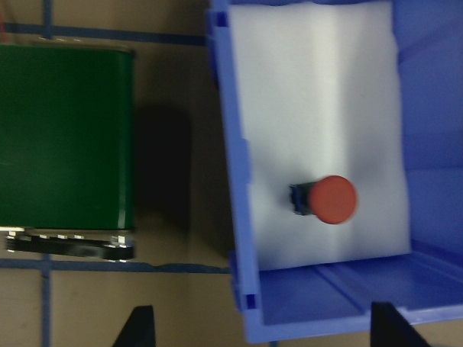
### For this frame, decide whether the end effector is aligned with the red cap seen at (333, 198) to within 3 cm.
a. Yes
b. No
b. No

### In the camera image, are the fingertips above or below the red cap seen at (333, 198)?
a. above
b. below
b. below

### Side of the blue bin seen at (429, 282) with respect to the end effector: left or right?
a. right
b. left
a. right

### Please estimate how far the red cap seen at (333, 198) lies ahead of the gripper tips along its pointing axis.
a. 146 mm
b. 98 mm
a. 146 mm

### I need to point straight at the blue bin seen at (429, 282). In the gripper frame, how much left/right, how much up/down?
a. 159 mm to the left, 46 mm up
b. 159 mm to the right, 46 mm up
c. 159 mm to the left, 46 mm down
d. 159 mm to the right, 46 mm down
d. 159 mm to the right, 46 mm down

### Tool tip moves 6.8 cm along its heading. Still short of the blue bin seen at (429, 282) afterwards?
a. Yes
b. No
a. Yes

